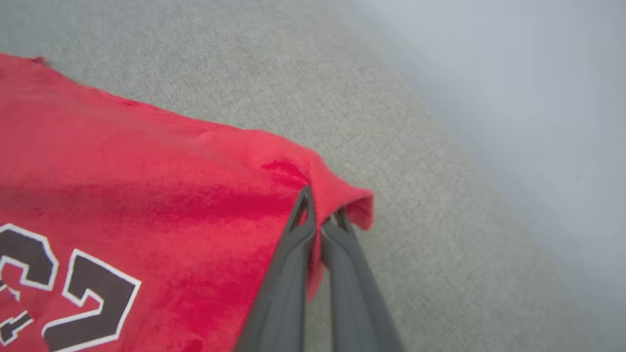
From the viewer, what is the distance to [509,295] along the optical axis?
18.8 cm

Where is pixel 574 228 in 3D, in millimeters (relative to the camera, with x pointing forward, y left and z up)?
(305, -332, -66)

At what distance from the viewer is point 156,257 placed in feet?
0.49

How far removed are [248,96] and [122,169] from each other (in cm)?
10.2

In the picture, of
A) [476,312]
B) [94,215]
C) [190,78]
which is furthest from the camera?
[190,78]

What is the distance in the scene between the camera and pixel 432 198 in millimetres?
204

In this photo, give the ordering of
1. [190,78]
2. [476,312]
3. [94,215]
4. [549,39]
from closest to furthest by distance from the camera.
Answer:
[94,215], [476,312], [190,78], [549,39]

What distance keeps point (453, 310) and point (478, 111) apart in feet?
0.87

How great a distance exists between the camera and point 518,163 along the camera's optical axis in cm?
32.3

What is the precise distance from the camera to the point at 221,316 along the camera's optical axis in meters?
0.14

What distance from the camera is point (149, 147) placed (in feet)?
0.53

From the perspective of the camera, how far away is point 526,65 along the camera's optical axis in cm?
25.8

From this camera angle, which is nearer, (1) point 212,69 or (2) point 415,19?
(1) point 212,69

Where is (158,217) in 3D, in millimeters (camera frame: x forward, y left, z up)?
(154, 94, -25)

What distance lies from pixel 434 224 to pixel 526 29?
22.1 centimetres

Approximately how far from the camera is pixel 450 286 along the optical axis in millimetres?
181

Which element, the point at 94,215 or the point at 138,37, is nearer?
the point at 94,215

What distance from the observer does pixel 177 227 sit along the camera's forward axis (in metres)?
0.16

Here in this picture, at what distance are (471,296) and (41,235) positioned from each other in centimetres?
28.2

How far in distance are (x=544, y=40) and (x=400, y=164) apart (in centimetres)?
19.4

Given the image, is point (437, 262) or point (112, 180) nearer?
point (112, 180)

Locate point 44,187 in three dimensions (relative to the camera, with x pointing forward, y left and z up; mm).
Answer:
(141, 154, -6)

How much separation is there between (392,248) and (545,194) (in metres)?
0.28
